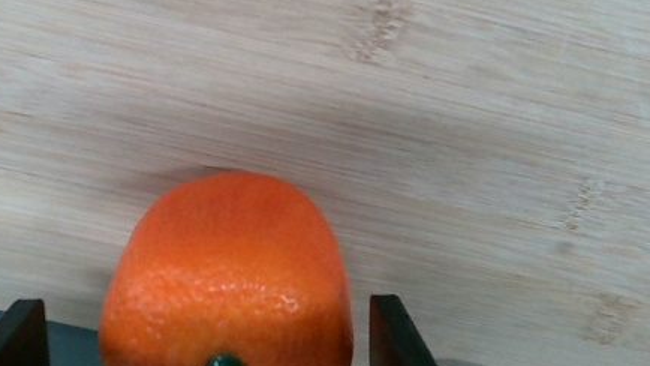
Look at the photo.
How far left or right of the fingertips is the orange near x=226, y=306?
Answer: right by 0.6 centimetres
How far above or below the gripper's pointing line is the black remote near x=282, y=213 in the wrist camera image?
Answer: I can't answer that: there isn't a black remote in the photo.
